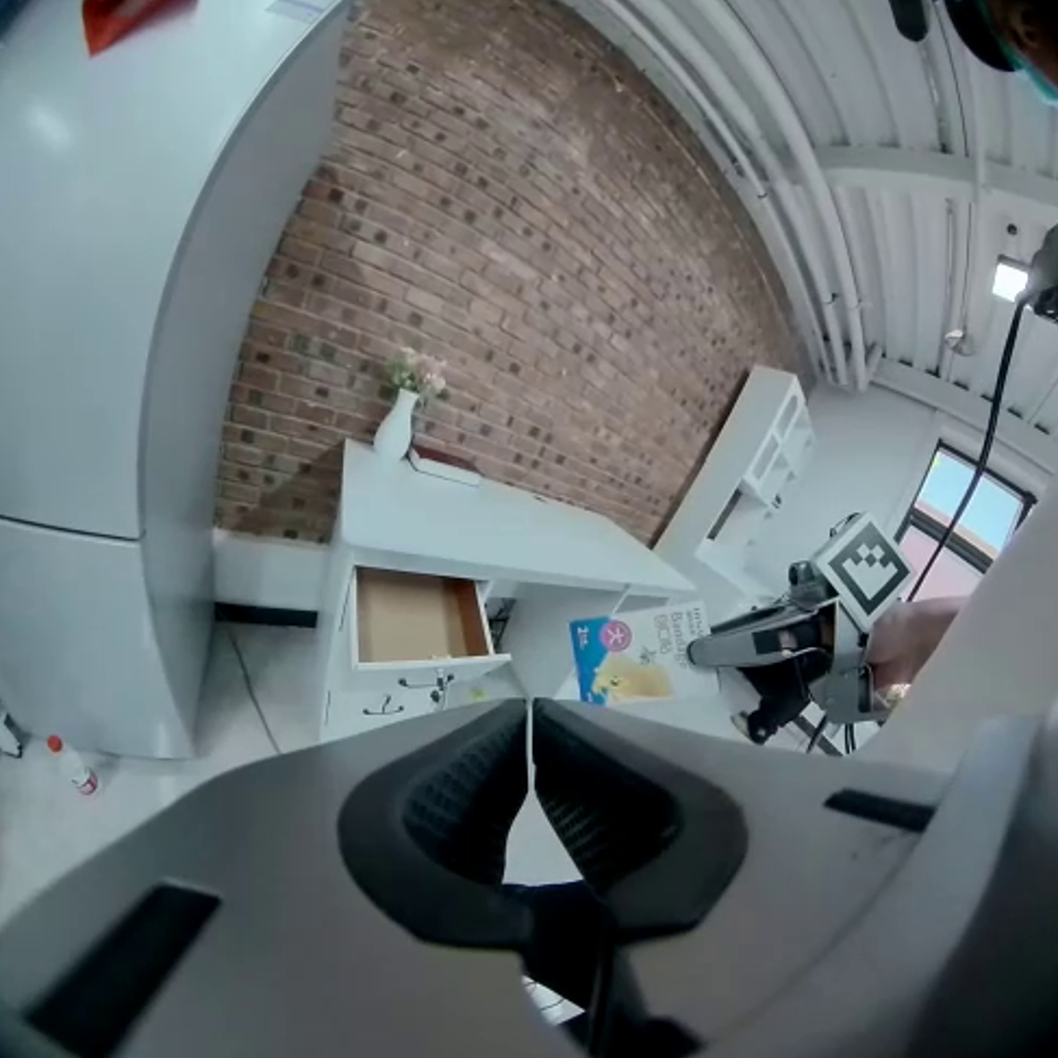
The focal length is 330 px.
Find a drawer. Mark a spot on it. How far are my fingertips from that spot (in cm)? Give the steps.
Where the fingertips would meet: at (556, 692), depth ≈ 11.0 cm
Drawer: at (416, 628), depth ≈ 74.8 cm
Ahead = object depth − fingertip depth = 74.8 − 11.0 = 63.8 cm
Right of the fingertips ≈ -28.9 cm
Down from the fingertips ≈ 15.7 cm
Distance = √(ahead² + right² + down²) = √(63.8² + (-28.9)² + 15.7²) = 71.8 cm
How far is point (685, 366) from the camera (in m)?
1.544
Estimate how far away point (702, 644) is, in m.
0.263
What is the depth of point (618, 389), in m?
1.417
